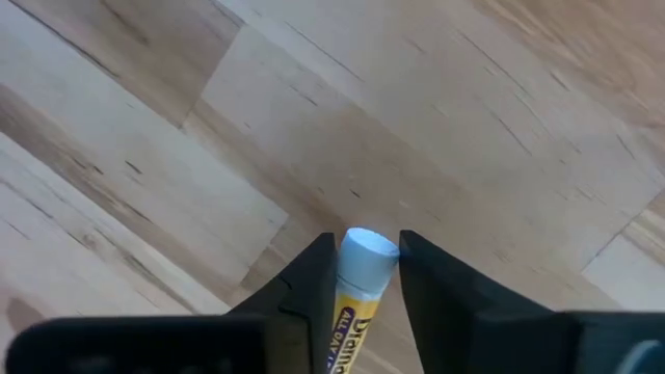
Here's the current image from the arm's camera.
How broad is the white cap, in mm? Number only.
17
